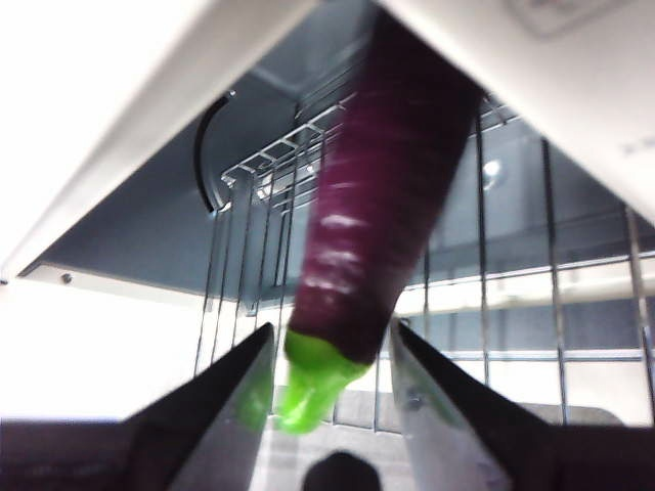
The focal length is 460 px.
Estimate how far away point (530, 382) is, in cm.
21.0
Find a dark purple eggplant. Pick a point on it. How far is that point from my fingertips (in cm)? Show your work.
Where the fingertips would meet: pixel (335, 332), depth ≈ 13.4 cm
Dark purple eggplant: pixel (384, 194), depth ≈ 11.4 cm
Forward = object depth - fingertip depth = 11.4 - 13.4 = -2.0 cm
Right of the fingertips ≈ 1.2 cm
Down from the fingertips ≈ -3.8 cm
Straight-line distance = √(forward² + right² + down²) = √((-2.0)² + 1.2² + (-3.8)²) = 4.5 cm
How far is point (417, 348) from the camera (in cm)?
11.2
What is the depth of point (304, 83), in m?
0.32
